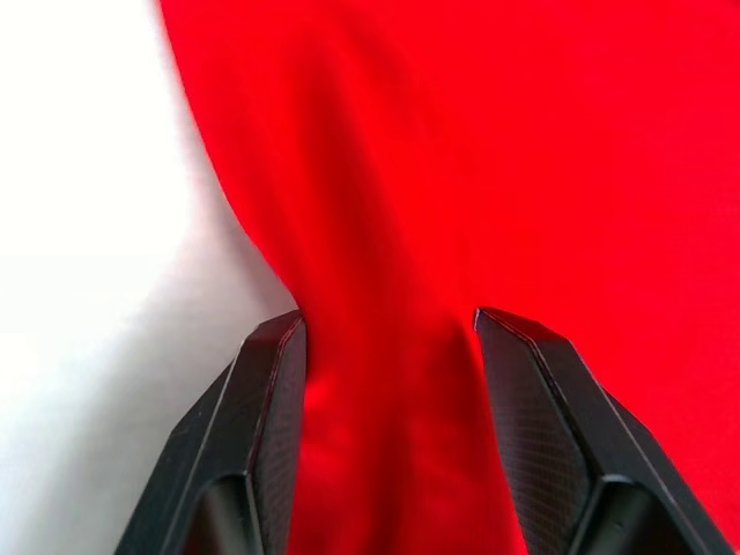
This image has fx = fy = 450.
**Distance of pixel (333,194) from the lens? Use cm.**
10.1 centimetres.

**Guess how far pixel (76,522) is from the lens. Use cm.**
8.3 centimetres.

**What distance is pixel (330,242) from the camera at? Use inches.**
3.9 inches.

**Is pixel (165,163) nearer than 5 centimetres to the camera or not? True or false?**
False.

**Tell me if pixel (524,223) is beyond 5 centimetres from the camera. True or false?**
True.

